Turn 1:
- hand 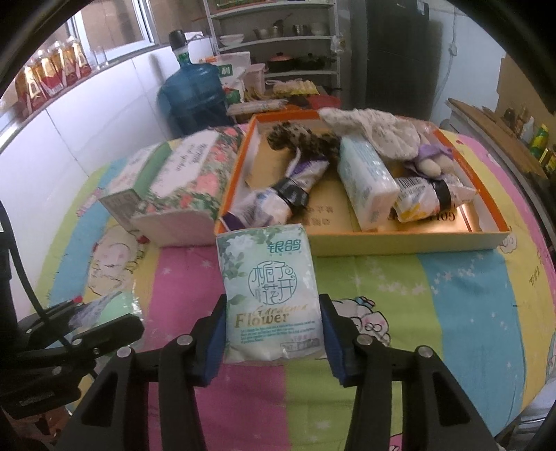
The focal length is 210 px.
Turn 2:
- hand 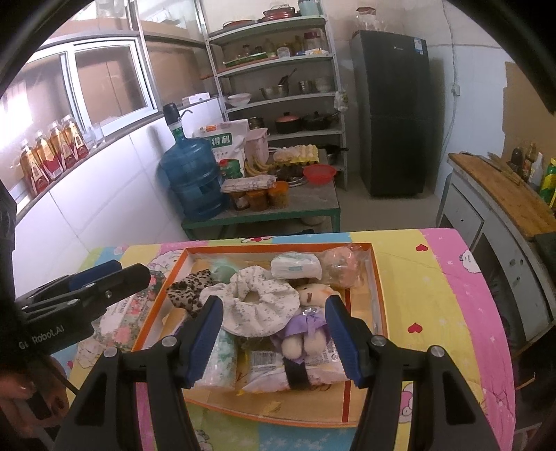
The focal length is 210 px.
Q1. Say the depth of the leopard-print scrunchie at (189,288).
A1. 249 mm.

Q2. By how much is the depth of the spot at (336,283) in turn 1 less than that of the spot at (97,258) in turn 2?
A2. 298 mm.

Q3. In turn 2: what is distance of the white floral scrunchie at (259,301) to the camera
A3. 209 mm.

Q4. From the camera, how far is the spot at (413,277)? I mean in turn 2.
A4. 253 mm.

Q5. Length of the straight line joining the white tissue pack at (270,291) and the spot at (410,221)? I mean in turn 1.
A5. 149 mm.

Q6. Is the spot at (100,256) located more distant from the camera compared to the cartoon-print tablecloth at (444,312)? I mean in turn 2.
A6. Yes.

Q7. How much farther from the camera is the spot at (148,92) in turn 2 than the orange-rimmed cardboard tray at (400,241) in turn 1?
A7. 673 mm.

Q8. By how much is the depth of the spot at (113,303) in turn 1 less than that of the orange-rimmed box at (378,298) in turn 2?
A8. 102 mm.

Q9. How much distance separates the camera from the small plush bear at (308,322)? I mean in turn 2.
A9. 185 mm.

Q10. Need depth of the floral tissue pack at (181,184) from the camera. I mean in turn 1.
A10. 168 mm.

